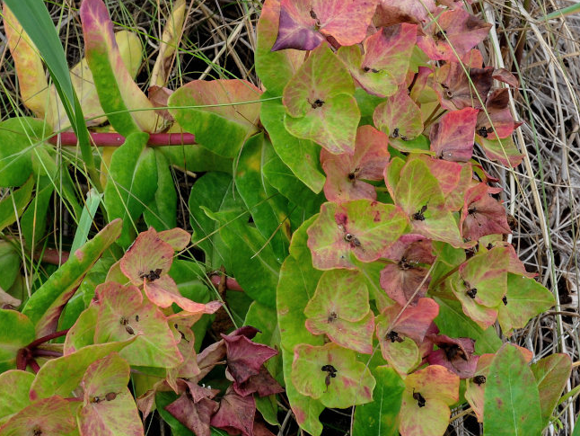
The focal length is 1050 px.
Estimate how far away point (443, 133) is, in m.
0.36
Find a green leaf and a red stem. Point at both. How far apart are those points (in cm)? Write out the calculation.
Green leaf: pixel (294, 321), depth ~ 34.5 cm
Red stem: pixel (71, 137), depth ~ 38.2 cm
Difference in the image plane ~ 10.0 cm
Depth difference = 38.2 - 34.5 = 3.7 cm
Distance = sqrt(difference in the image plane**2 + depth difference**2) = sqrt(10.0**2 + 3.7**2) = 10.7 cm
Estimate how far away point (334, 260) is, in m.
0.33
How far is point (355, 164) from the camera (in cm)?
35.4
